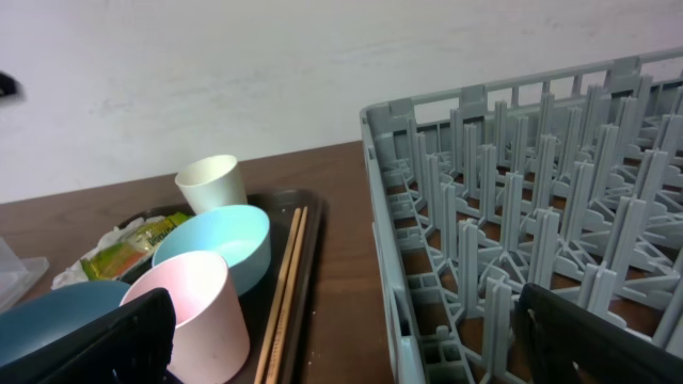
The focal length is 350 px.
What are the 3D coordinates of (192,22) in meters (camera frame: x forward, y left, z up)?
(0.526, 0.223, 0.257)

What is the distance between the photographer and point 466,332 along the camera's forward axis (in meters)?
0.257

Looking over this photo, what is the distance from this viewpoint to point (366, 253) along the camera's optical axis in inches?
14.07

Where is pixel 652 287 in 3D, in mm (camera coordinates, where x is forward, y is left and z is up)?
(250, -229, -71)

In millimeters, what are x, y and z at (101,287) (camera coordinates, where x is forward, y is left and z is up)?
(327, 225, -93)

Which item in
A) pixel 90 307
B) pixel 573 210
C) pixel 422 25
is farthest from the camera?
pixel 422 25

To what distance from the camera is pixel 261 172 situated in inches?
22.74

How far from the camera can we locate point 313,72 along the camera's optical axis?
0.558 m

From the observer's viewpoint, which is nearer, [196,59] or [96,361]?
[96,361]

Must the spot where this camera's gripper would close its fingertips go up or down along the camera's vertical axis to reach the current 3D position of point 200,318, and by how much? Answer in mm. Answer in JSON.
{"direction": "down", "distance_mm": 44}

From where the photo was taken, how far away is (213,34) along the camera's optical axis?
53.4cm

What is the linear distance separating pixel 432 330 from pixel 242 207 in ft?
0.764

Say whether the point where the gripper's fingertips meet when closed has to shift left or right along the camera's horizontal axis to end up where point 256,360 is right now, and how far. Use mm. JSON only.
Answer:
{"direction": "left", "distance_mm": 64}

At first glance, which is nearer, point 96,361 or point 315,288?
point 96,361

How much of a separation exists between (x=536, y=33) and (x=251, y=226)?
0.507 metres

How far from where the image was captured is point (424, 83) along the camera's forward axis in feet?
1.847

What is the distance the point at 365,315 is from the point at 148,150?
0.536 meters

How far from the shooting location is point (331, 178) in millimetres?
511

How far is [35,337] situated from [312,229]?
27.9cm

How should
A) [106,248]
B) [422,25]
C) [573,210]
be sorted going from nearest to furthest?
[573,210]
[106,248]
[422,25]

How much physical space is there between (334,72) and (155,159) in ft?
1.216

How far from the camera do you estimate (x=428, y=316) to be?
276 mm

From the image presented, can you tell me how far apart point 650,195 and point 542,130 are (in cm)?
16.5

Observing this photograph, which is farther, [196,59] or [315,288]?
[196,59]

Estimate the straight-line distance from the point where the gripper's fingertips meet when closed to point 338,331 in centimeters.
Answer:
20.5

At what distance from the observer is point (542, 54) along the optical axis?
0.538 metres

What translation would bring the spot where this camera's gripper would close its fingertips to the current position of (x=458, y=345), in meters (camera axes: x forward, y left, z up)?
(0.146, -0.084, -0.073)
